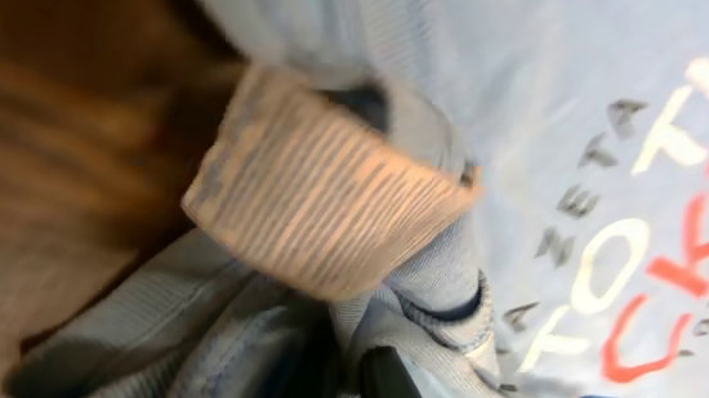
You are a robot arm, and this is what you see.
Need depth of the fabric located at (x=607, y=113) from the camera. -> about 13.0 centimeters
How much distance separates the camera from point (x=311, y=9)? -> about 8.7 centimeters
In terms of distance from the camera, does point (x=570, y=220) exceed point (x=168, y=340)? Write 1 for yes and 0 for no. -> 1
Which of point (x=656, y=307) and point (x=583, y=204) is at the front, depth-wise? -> point (x=583, y=204)
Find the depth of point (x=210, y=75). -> about 8.5 centimeters
